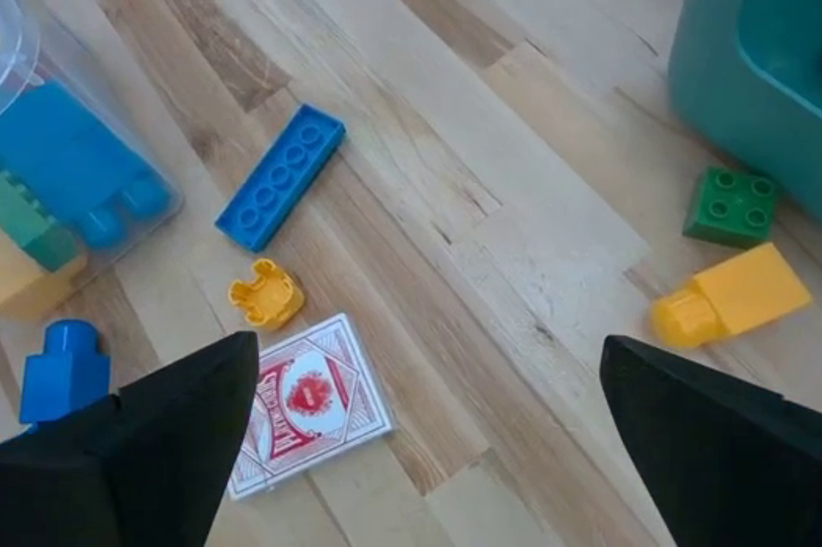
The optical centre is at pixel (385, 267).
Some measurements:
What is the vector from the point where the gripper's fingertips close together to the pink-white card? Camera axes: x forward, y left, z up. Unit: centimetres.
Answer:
(15.3, 4.4, -5.7)
